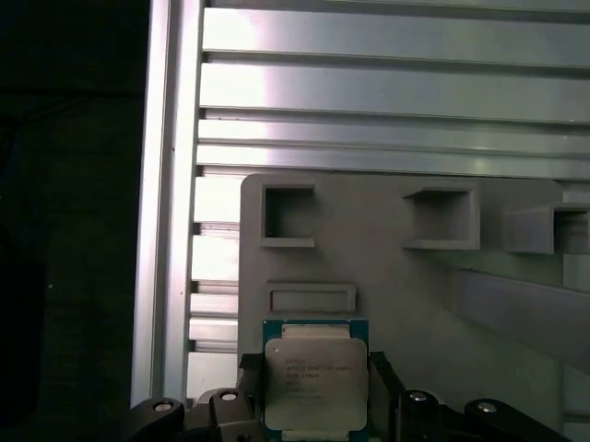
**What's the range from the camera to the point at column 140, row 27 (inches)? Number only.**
43.0

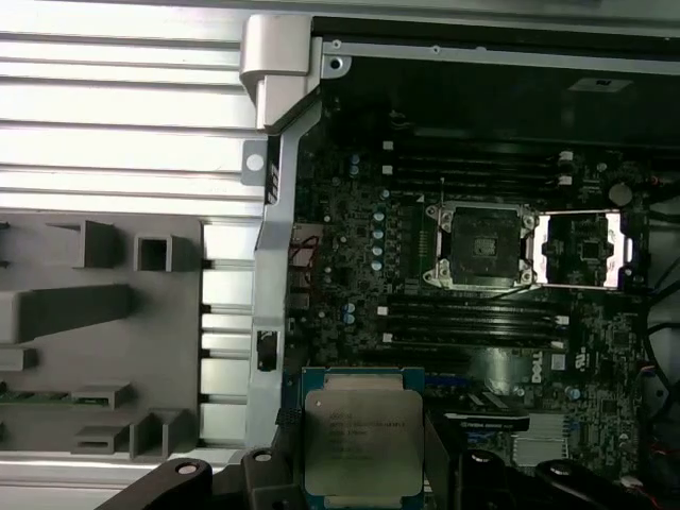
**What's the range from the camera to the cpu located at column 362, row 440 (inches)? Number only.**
5.9

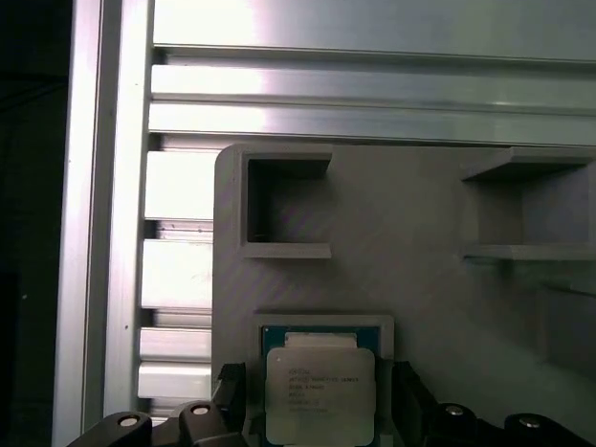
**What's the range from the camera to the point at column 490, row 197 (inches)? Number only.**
6.6

